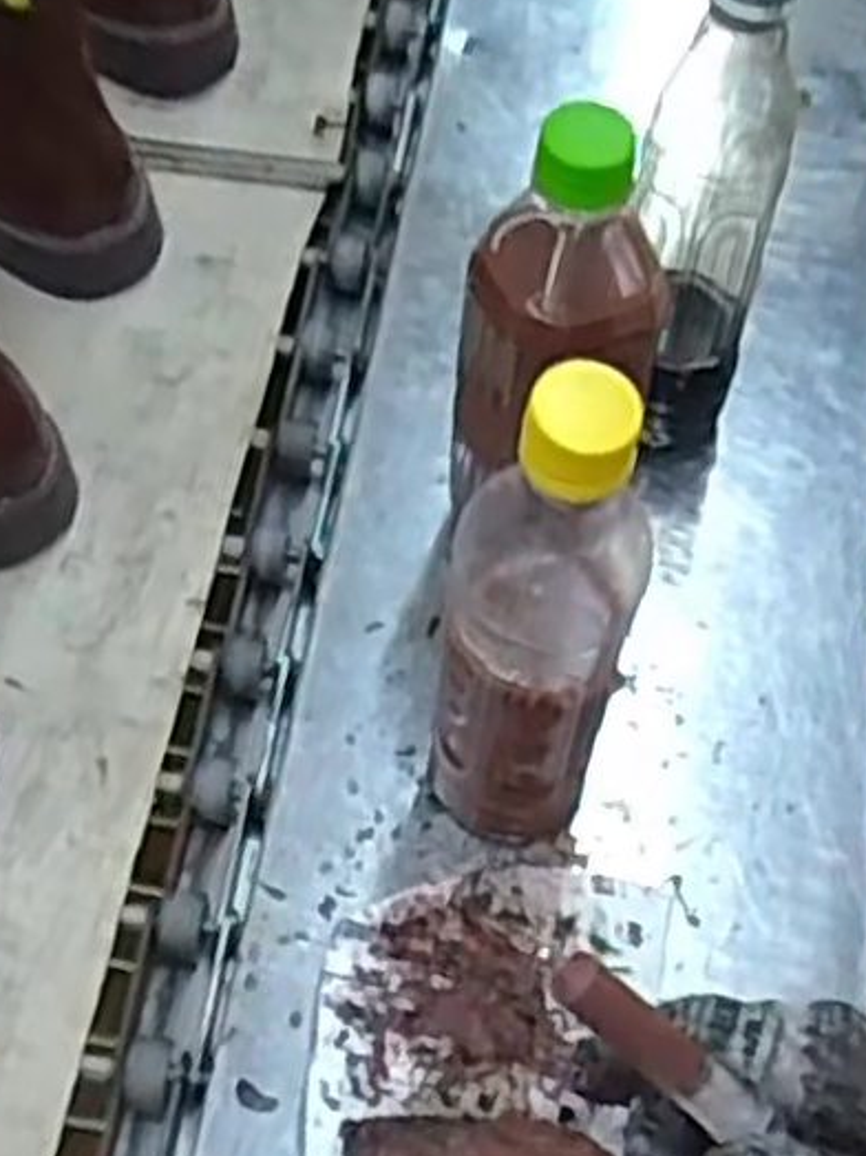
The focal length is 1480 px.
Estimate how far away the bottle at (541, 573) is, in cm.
47.0
